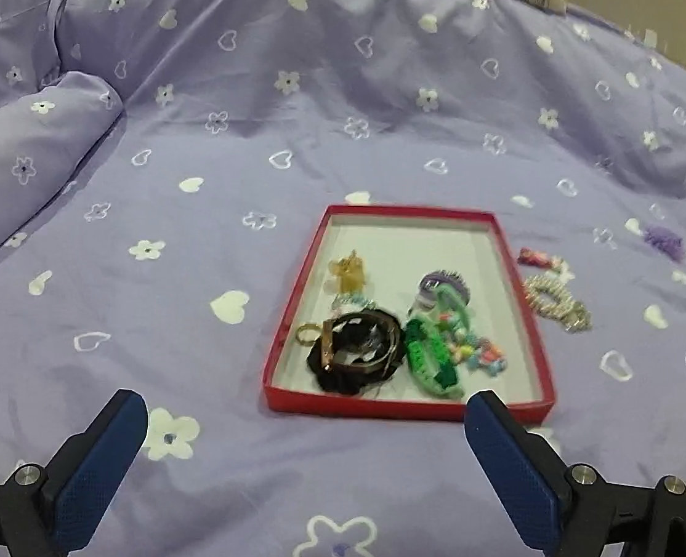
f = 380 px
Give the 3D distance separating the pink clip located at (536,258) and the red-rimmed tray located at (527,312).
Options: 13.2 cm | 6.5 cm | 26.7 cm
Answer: 13.2 cm
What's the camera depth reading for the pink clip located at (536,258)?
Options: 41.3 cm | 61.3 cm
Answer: 41.3 cm
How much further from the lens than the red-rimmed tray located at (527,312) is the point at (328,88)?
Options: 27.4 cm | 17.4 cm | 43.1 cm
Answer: 27.4 cm
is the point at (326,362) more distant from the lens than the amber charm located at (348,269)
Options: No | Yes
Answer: No
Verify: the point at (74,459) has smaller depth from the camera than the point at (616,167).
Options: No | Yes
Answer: Yes
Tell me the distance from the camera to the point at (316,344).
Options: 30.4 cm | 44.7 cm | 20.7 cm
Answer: 30.4 cm
